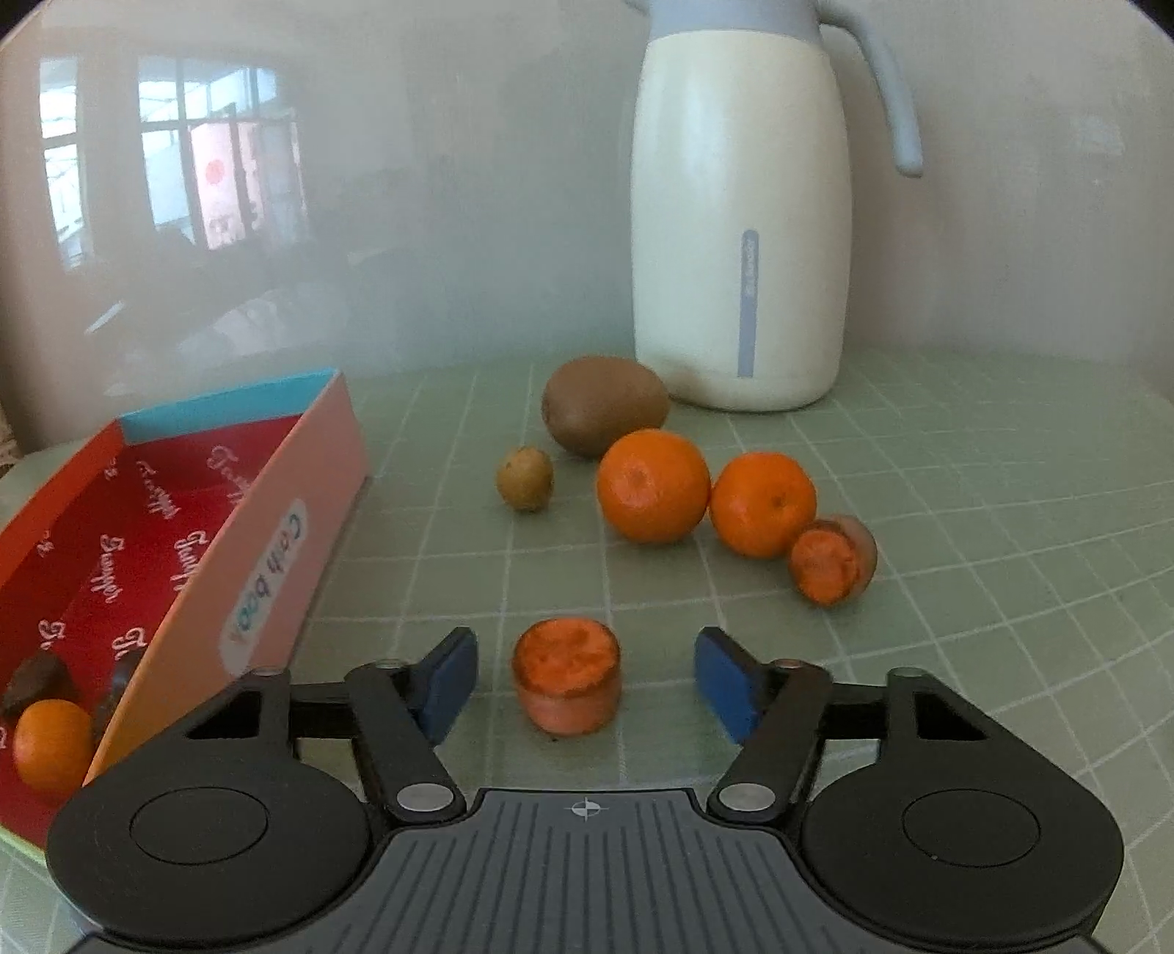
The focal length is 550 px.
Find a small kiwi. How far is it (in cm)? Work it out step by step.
Location: (527, 472)
Edge pixels: (522, 510), (526, 446)
Size in the image = sqrt((526 - 522)^2 + (510 - 446)^2) = 64 px
Physical size ≈ 2.6 cm
Distance from the camera = focal length * physical size / size in the image = 550 * 2.6 / 64 = 22.3 cm
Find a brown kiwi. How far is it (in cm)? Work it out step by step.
Location: (596, 398)
Edge pixels: (547, 427), (654, 374)
Size in the image = sqrt((654 - 547)^2 + (427 - 374)^2) = 119 px
Physical size ≈ 5.6 cm
Distance from the camera = focal length * physical size / size in the image = 550 * 5.6 / 119 = 25.9 cm
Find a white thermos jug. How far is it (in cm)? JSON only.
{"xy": [739, 140], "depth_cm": 21.1}
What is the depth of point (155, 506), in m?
0.251
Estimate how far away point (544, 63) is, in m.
0.277
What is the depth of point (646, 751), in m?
0.138
